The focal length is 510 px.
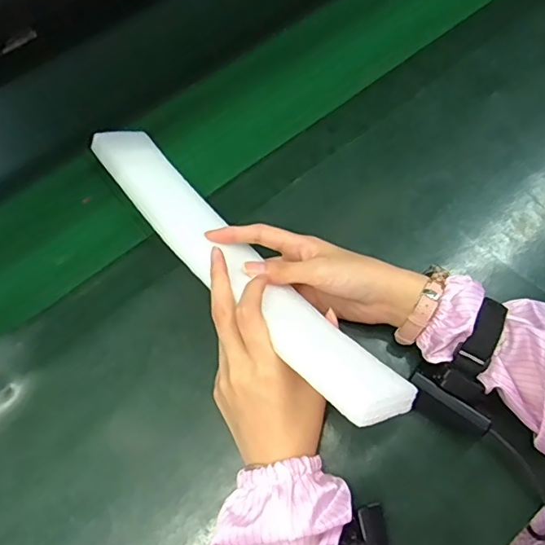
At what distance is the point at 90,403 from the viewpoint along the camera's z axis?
439mm

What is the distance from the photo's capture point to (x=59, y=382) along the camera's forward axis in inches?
17.61

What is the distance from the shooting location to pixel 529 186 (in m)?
0.472

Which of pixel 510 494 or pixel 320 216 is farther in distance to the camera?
pixel 320 216

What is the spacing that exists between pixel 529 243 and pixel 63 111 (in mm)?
569

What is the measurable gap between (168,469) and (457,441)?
23.2 centimetres

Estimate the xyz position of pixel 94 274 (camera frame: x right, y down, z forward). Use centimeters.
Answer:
(-15.8, 0.1, 48.5)

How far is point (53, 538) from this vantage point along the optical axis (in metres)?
0.405

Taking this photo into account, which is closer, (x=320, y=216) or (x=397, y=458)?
(x=397, y=458)

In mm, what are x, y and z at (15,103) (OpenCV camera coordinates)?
(-294, -198, 633)

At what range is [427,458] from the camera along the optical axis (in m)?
0.401

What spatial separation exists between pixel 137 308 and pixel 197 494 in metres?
0.164

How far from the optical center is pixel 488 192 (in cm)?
47.3

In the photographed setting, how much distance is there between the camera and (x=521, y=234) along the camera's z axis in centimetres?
45.7

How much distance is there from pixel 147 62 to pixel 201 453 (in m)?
0.516

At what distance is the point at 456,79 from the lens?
1.688 feet

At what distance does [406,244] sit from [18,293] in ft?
1.144

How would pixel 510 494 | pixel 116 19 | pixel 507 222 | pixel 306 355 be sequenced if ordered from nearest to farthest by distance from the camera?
pixel 306 355
pixel 510 494
pixel 507 222
pixel 116 19

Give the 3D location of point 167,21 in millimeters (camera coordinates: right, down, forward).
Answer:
(-135, -333, 693)

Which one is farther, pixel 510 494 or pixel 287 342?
pixel 510 494

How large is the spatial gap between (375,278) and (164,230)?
0.611ft

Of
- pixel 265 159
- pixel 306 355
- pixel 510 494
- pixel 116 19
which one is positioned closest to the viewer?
pixel 306 355

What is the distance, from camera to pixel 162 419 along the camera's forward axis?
16.94 inches
